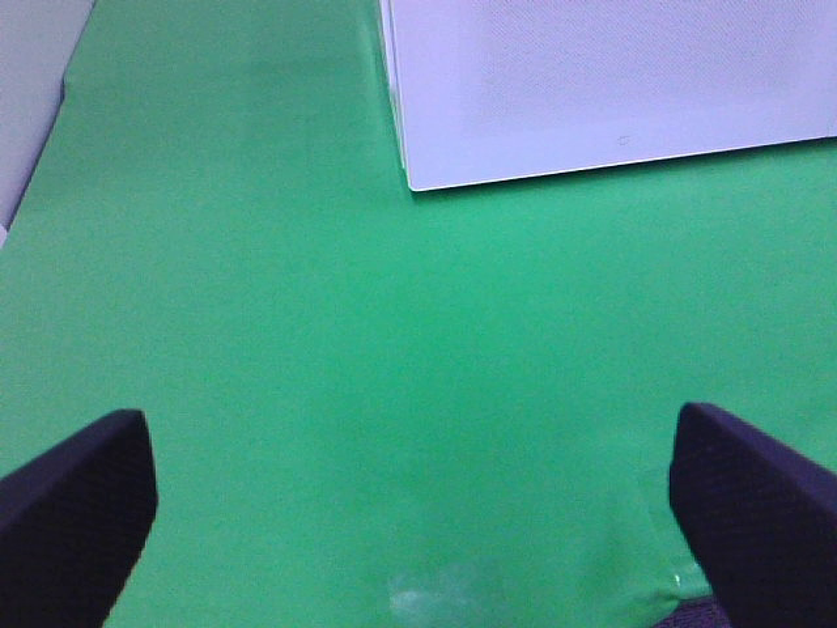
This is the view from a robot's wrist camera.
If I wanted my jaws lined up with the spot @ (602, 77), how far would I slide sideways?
Right: 14.7cm
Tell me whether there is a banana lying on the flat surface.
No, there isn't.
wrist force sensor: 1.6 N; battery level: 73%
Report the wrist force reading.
1.6 N
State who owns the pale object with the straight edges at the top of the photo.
I can't tell from the photo who owns it.
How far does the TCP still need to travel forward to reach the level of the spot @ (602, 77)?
41.1cm
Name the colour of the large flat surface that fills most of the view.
The surface is green.
